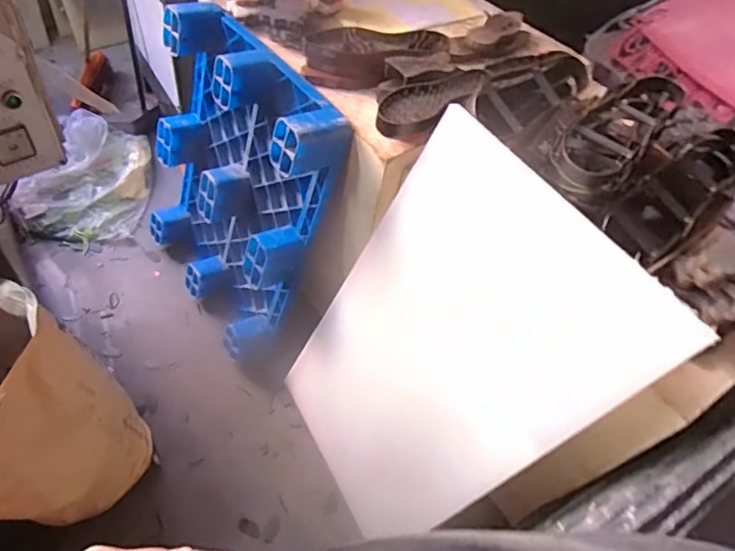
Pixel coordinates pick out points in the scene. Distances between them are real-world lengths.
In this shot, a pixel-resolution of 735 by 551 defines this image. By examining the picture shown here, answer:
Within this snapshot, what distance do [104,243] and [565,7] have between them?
2.01 m

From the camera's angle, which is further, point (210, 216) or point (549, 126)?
point (210, 216)

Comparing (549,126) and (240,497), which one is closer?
(549,126)

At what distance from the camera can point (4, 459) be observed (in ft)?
2.77

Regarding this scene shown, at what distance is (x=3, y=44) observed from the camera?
2.368 ft

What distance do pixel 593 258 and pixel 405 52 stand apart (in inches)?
23.07

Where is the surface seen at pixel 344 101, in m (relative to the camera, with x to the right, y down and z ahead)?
(-0.056, -0.372, 1.134)

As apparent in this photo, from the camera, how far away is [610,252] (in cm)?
84.9

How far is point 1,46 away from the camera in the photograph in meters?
0.72

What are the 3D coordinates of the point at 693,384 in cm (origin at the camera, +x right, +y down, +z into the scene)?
(46.6, 15.8, 90.8)

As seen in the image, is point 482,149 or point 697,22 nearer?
point 482,149

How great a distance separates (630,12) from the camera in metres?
2.30

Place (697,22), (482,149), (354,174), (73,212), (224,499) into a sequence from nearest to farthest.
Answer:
(482,149) → (354,174) → (224,499) → (73,212) → (697,22)

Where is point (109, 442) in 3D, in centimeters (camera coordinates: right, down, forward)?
(-57.6, 37.3, 112.8)

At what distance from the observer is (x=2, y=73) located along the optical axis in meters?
0.75

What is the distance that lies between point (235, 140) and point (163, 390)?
73.8cm

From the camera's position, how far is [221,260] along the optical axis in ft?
5.31

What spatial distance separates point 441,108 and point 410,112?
5.9 cm

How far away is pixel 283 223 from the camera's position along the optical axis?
135.5 centimetres

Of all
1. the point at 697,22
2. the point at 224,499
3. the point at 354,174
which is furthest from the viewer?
the point at 697,22

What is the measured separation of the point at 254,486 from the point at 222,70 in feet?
3.38

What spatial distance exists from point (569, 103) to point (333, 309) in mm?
662

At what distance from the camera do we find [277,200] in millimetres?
1341
